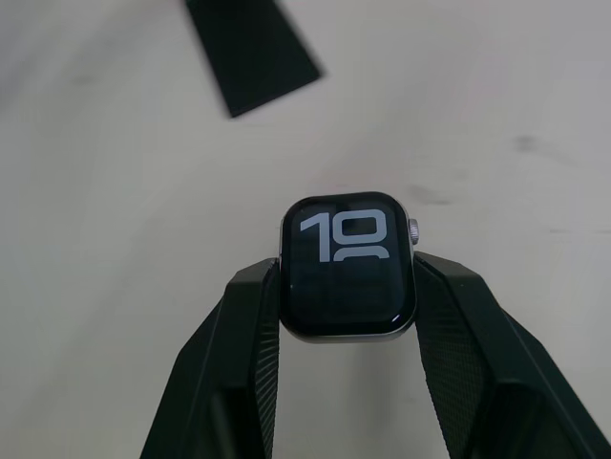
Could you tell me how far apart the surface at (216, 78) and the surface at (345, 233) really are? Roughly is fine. Approximately 159 mm.
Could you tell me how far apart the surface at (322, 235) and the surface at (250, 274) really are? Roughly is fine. Approximately 21 mm.
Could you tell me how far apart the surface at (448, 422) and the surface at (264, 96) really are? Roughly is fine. Approximately 177 mm.
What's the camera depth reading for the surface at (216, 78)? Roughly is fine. 214 mm from the camera.
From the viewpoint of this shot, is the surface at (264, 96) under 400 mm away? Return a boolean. true
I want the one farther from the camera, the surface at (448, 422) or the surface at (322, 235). the surface at (322, 235)
